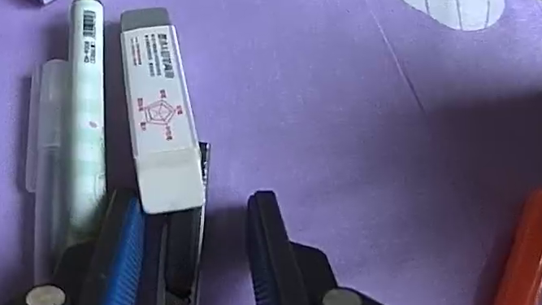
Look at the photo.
Which way along the image's horizontal axis does the pale green pen located at (87, 109) need to go to meet the orange marker located at (526, 265)? Reply with left or right. right
With the orange marker located at (526, 265) as the fixed target, is the pale green pen located at (87, 109) moved down or up in the image? down
Is the width of the white eraser located at (159, 109) smaller than 3cm? Yes or no? yes
Regarding the picture, is the white eraser located at (159, 109) down or up from the orange marker located at (526, 265)? up
Horizontally in the image, is the white eraser located at (159, 109) on the left or the right of the orange marker located at (526, 265)? left
